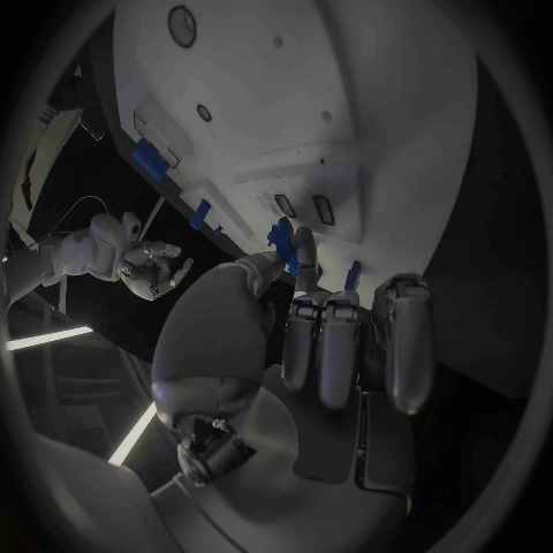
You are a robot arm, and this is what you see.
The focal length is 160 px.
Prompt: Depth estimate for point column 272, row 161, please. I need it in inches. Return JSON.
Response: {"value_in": 4.0}

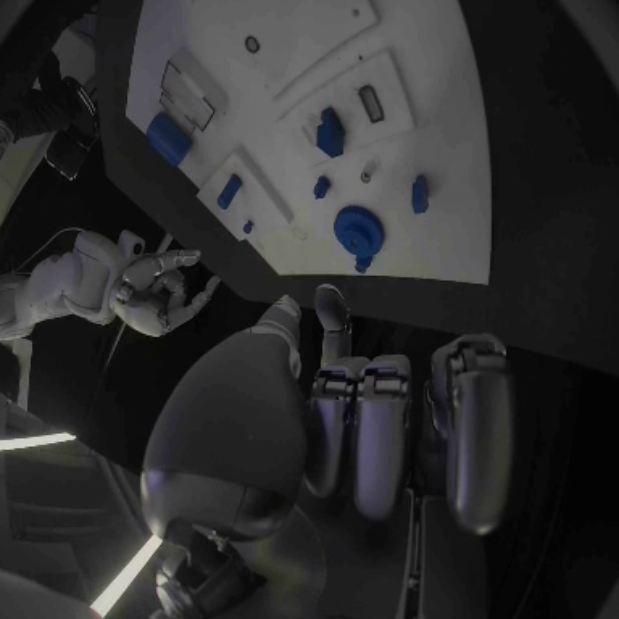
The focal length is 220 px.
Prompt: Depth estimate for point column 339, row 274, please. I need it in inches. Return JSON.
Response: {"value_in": 13.4}

